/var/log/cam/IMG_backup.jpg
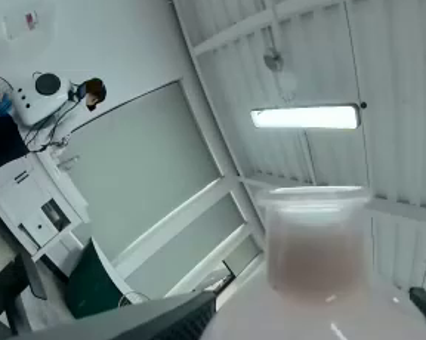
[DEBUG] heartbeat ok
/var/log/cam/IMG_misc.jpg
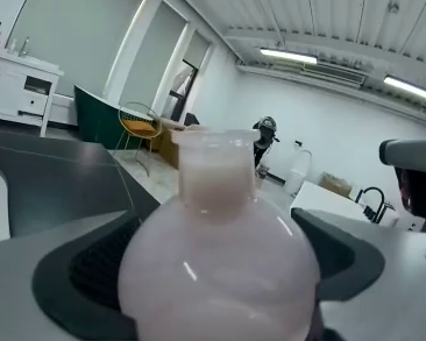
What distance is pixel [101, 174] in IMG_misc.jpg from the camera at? The depth is 0.25 m.
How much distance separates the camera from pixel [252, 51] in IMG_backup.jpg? 2.16 m, roughly.
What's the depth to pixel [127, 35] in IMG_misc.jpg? The depth is 1.94 m.
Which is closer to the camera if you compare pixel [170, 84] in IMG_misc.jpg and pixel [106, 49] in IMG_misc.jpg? Pixel [106, 49] in IMG_misc.jpg is the nearer one.
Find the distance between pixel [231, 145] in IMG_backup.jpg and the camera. That's 3.11 m.
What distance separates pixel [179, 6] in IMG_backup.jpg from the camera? Depth: 2.47 m.
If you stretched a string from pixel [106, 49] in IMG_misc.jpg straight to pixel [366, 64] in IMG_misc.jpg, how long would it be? ~4.37 m
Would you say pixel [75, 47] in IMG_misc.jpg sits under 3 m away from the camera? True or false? true
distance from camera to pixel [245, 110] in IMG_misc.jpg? About 4.31 m.
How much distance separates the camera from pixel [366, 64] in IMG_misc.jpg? I'd estimate 2.17 m.
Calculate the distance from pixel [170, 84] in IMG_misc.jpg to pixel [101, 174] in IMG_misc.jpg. That's roughly 3.12 m.
